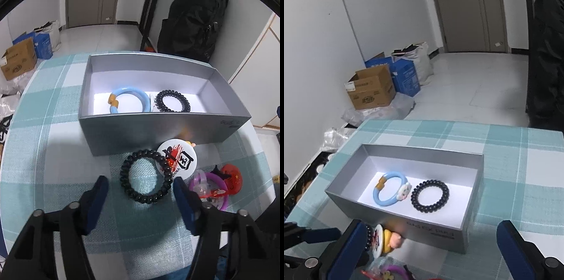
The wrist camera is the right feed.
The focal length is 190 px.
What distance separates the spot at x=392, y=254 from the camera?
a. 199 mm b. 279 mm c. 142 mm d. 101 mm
a
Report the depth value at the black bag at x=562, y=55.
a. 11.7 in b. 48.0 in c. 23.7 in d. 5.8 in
a
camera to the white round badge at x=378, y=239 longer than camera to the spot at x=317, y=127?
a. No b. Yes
a
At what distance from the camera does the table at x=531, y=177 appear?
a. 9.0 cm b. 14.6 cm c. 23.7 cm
c
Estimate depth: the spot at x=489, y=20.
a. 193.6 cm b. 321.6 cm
a
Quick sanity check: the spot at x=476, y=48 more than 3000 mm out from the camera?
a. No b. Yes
a
